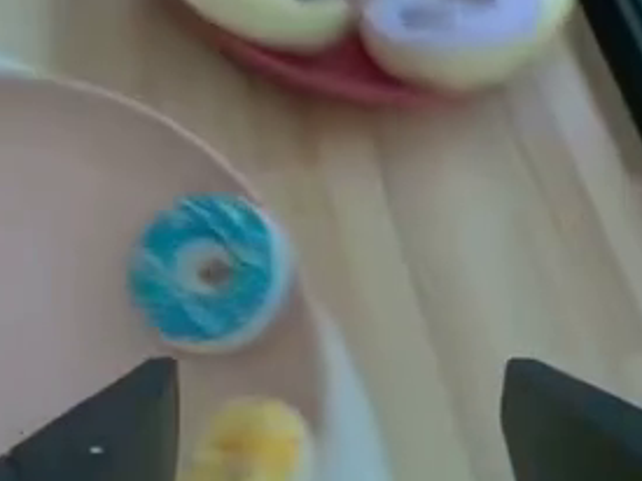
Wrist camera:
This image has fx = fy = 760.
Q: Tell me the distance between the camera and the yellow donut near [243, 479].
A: 18.7cm
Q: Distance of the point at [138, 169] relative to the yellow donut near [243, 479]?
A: 10.9cm
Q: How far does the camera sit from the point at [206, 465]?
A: 19.6cm
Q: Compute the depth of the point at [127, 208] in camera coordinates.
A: 24.3cm
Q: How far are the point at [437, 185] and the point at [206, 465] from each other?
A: 15.1cm
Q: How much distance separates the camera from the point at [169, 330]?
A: 21.8cm
